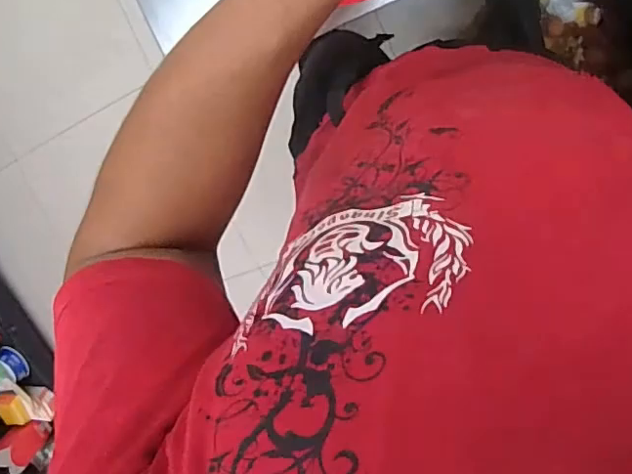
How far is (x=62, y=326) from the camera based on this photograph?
32.7 cm

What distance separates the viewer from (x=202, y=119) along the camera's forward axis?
1.091 feet

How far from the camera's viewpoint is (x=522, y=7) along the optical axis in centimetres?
83.7

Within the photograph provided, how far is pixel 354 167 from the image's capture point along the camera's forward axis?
37.4 centimetres
